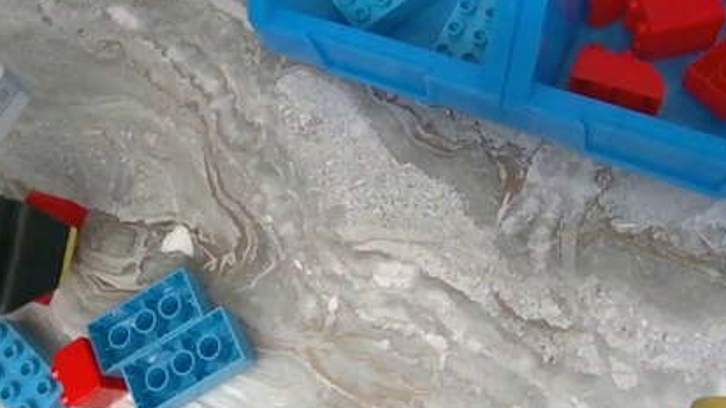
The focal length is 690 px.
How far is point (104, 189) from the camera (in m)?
0.437
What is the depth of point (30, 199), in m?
0.423
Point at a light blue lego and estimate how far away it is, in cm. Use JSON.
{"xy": [9, 364], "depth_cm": 38.5}
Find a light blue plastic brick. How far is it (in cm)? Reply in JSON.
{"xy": [208, 352], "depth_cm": 36.7}
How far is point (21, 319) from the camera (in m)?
0.415
